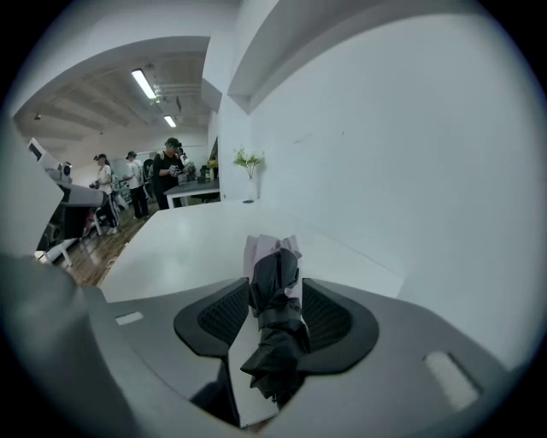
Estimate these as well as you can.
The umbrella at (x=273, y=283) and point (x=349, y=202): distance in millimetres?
260
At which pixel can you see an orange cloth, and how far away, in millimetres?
Orange cloth not found.
